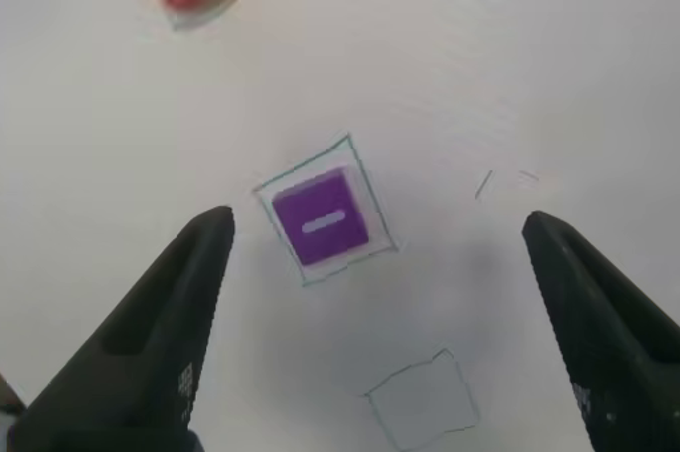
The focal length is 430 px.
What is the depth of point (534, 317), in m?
0.20
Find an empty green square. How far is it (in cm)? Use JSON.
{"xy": [421, 399], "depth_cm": 21.8}
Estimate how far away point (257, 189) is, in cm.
18.0
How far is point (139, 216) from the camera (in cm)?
18.2
